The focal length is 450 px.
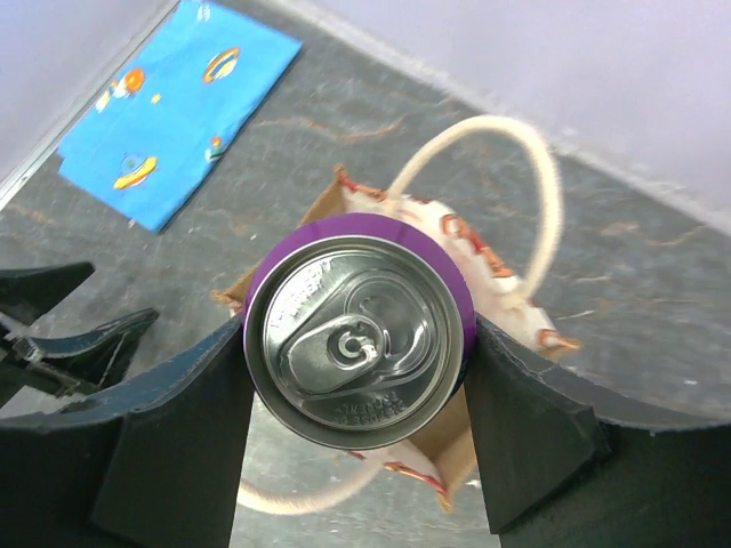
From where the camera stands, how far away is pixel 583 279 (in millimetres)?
451

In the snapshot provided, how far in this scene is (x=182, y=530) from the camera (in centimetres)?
8.4

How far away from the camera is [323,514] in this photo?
1.334 ft

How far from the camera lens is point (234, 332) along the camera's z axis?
121 mm

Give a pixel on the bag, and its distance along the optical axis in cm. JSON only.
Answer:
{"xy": [508, 291], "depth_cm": 31.7}

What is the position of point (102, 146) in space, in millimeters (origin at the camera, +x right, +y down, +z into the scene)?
(-312, -153, 524)

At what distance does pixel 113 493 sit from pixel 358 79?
541 millimetres

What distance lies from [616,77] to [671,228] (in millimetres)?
174

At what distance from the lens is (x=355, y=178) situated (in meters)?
0.497

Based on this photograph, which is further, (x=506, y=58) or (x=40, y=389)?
(x=506, y=58)

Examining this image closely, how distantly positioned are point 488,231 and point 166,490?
0.436 m

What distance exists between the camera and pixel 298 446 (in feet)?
1.391

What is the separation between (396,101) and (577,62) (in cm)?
19.7

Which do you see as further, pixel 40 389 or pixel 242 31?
pixel 242 31

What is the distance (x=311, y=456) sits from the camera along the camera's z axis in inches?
16.57

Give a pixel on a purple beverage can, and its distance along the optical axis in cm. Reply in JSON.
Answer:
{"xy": [360, 325], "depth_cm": 11.2}

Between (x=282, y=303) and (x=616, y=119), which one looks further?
(x=616, y=119)

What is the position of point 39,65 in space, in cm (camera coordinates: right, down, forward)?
(-38.6, -24.8, 52.2)

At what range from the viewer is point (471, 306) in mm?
119
